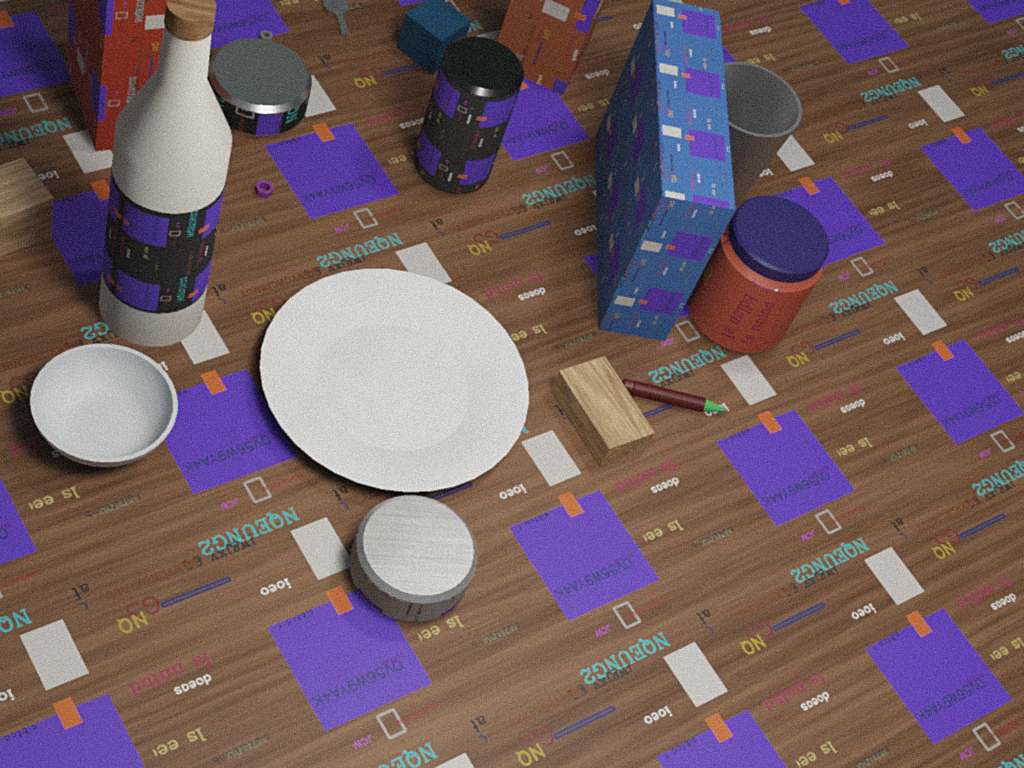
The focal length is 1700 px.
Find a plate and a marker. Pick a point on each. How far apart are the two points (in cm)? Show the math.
Plate: at (394, 380), depth ≈ 127.9 cm
Marker: at (670, 396), depth ≈ 132.8 cm
Gap across the image ≈ 21.3 cm
Depth gap = 132.8 - 127.9 = 4.9 cm
Total distance = √(gap across the image² + depth gap²) = √(21.3² + 4.9²) = 21.9 cm
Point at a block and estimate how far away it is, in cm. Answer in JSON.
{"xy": [431, 32], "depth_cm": 145.6}
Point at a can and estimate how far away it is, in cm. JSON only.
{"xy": [260, 86], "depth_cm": 137.8}
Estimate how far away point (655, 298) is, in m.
1.330
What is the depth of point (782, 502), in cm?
130.9
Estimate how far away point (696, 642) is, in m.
1.216
